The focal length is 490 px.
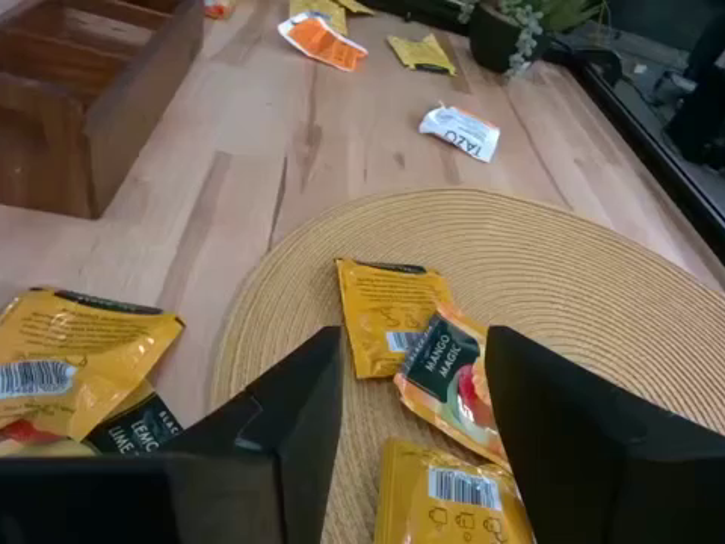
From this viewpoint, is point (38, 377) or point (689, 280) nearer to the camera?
point (38, 377)

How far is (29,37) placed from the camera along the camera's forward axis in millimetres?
265

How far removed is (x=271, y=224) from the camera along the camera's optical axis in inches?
11.06

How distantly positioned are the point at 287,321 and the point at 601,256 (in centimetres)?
23.8

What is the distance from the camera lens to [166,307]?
0.223 meters

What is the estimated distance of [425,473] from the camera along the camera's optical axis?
185 mm

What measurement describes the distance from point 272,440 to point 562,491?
1.77 inches

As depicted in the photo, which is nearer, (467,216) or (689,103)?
(467,216)

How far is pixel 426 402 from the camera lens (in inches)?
8.21

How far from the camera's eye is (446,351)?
0.730 ft

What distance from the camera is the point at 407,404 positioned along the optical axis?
0.679 feet

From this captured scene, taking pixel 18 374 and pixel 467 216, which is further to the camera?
pixel 467 216

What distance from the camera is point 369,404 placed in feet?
0.688

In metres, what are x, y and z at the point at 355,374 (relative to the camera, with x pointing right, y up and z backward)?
(-0.003, -0.045, -0.216)

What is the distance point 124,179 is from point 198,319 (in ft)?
0.354

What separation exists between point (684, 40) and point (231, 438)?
5544 mm

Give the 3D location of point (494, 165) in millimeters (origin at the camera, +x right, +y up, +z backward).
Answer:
(110, 89, -406)
